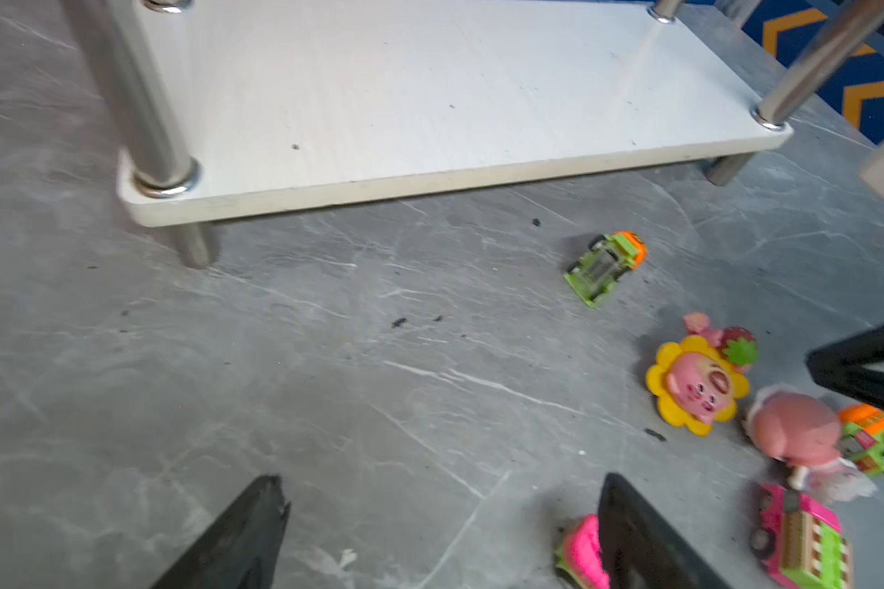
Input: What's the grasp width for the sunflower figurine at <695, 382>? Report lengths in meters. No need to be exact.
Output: 0.06 meters
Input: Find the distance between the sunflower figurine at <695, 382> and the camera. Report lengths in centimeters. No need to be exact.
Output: 26 centimeters
